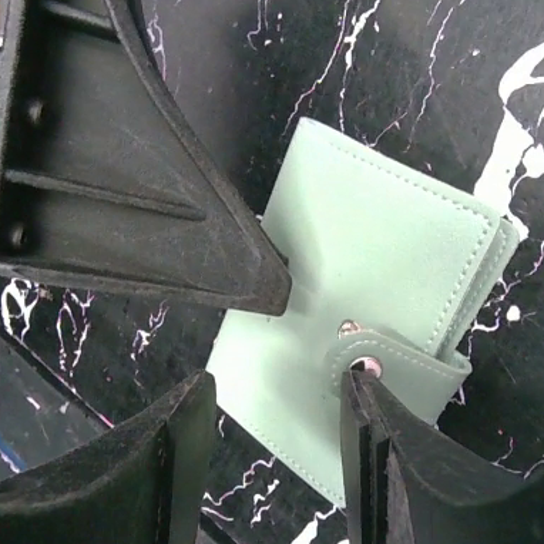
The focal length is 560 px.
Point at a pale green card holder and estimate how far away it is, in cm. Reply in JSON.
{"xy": [396, 254], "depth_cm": 15.9}
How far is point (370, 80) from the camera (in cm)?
17.6
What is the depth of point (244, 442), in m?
0.228
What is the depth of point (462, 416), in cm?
17.8
